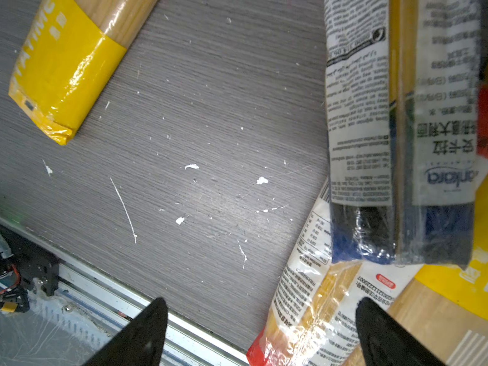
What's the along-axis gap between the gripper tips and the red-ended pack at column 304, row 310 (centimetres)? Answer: 4.3cm
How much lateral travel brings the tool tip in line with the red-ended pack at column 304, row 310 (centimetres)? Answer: Right 3.3cm
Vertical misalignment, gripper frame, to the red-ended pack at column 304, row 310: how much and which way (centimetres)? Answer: Down 6.6cm
